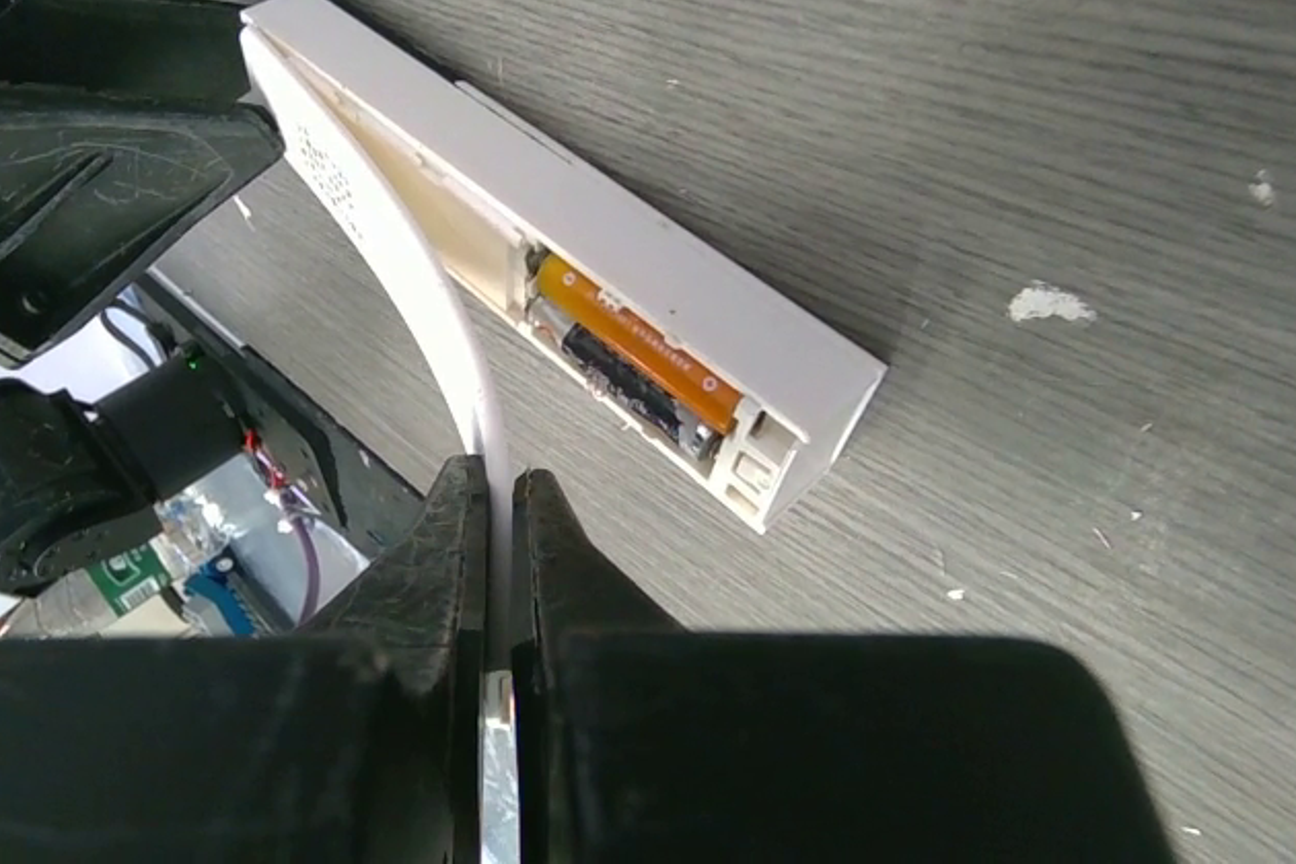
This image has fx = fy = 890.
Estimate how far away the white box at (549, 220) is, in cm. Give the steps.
Physical span ≈ 3.2 cm
Edges: (491, 307), (586, 166)
Span in the image = sqrt((586 - 491)^2 + (307 - 166)^2) = 170 px
Distance = focal length * physical span / span in the image = 890 * 3.2 / 170 = 16.8 cm
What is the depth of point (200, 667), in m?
0.033
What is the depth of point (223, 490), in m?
0.728
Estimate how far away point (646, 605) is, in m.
0.085
